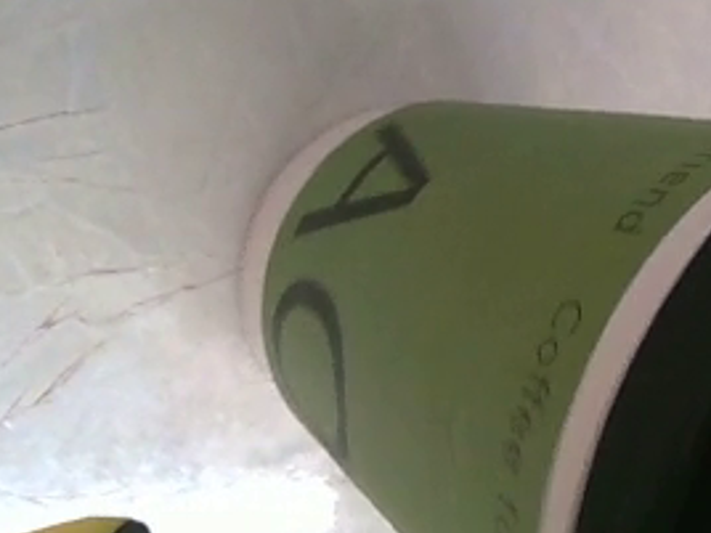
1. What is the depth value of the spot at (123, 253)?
0.175 metres
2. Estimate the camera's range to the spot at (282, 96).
0.181 metres
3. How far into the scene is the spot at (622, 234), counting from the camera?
0.105 metres
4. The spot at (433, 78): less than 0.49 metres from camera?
yes
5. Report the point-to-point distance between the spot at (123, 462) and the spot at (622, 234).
0.109 metres
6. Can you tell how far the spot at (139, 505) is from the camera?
0.188 metres
